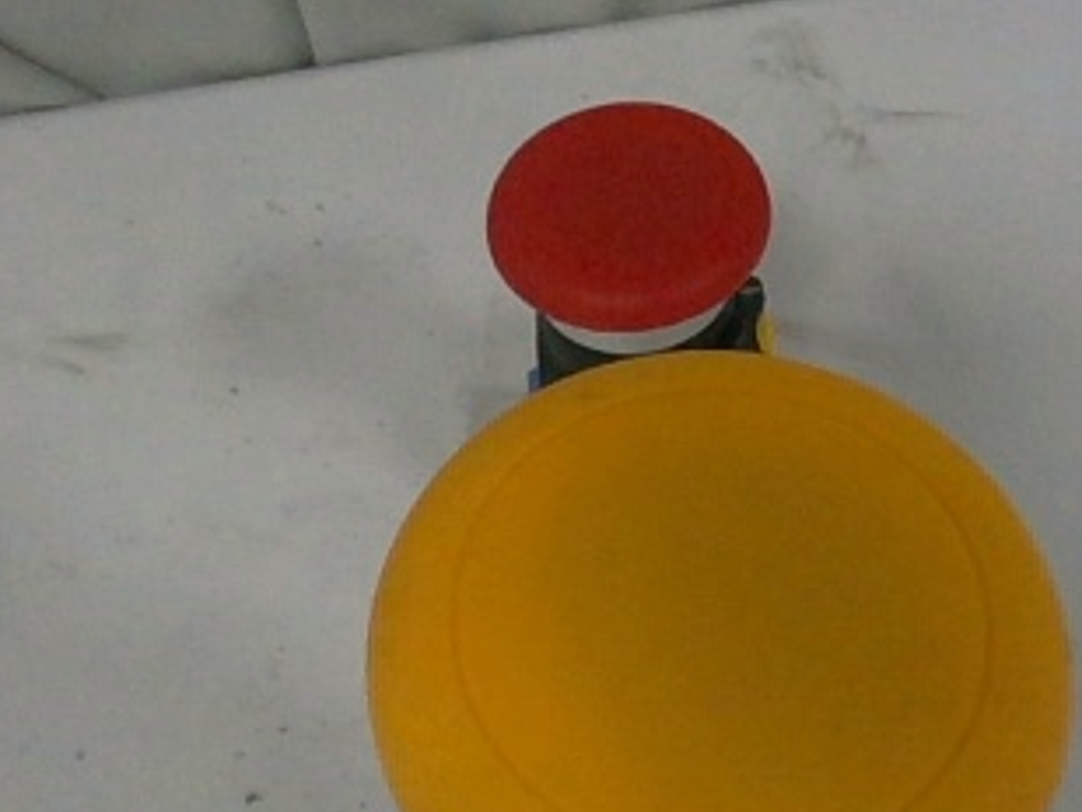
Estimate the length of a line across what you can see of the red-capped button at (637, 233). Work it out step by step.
Actual size ≈ 3.7 cm
Edges: (497, 258), (772, 210)
Apparent size = √((772 - 497)² + (258 - 210)²) = 279 px
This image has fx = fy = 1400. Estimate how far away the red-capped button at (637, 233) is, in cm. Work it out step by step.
Distance from the camera = focal length × actual size / apparent size = 1400 × 3.7 / 279 = 18.6 cm
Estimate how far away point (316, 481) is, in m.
0.257
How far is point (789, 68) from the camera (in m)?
0.294
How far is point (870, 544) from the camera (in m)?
0.075
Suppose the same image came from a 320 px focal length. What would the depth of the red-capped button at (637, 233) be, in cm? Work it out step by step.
Distance from the camera = focal length × actual size / apparent size = 320 × 3.7 / 279 = 4.2 cm
